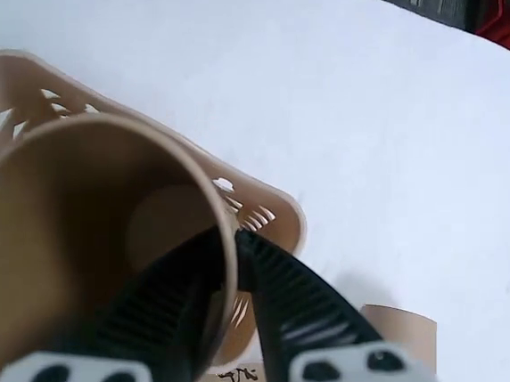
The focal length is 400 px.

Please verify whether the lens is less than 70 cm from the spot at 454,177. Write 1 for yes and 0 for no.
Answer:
1
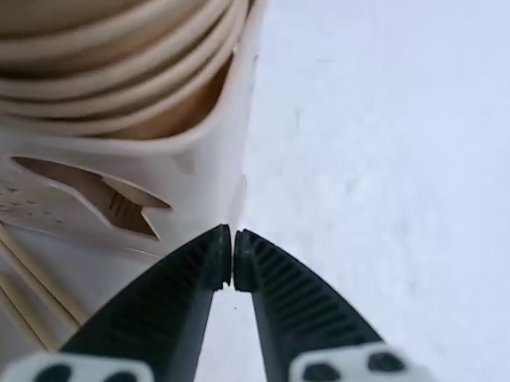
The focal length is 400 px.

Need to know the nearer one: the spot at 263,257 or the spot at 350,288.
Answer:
the spot at 263,257
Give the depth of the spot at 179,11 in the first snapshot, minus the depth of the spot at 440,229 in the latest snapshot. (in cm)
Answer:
11.4 cm
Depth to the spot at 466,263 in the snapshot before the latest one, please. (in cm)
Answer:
33.9 cm
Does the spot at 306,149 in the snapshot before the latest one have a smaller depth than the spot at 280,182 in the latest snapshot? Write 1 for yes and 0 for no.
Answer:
0
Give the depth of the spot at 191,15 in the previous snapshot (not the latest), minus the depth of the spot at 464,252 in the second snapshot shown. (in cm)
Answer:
12.1 cm
